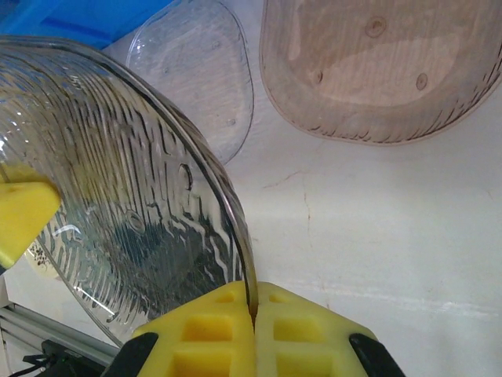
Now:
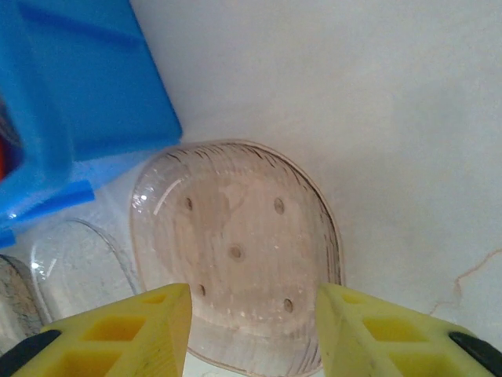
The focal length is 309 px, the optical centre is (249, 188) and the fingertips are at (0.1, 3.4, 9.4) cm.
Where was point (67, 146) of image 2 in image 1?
out of view
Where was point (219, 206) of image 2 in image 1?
out of view
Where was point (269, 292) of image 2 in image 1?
[402, 67]
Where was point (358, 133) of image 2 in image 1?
out of view
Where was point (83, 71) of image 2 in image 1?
out of view
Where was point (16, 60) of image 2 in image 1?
out of view
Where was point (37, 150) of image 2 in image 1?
out of view
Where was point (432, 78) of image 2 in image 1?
out of view
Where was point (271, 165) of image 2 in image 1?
out of view
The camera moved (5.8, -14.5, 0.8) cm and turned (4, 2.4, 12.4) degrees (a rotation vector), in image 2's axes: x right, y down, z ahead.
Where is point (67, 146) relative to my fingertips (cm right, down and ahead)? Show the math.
Match in image 1: out of view, so can't triangulate
Estimated depth ~ 11.6 cm
Right of the camera = (x - centre x) * depth / focal length = (67 - 249) * 11.6 / 309 = -6.8 cm
Down from the camera = (y - centre y) * depth / focal length = (146 - 188) * 11.6 / 309 = -1.6 cm
From the fingertips = (right, down, depth) - fingertips = (-6.8, -1.6, 11.6) - (0.1, 3.4, 9.4) = (-6.9, -5.0, 2.2) cm
Would closing now pinch that exact spot? no
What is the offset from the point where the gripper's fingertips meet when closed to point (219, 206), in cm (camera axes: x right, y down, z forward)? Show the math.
Match in image 1: out of view, so can't triangulate
Estimated depth ~ 19.8 cm
Right of the camera = (x - centre x) * depth / focal length = (219 - 249) * 19.8 / 309 = -1.9 cm
Down from the camera = (y - centre y) * depth / focal length = (206 - 188) * 19.8 / 309 = 1.2 cm
From the fingertips = (right, down, depth) - fingertips = (-1.9, 1.2, 19.8) - (0.1, 3.4, 9.4) = (-2.0, -2.2, 10.4) cm
Would closing now pinch that exact spot? no
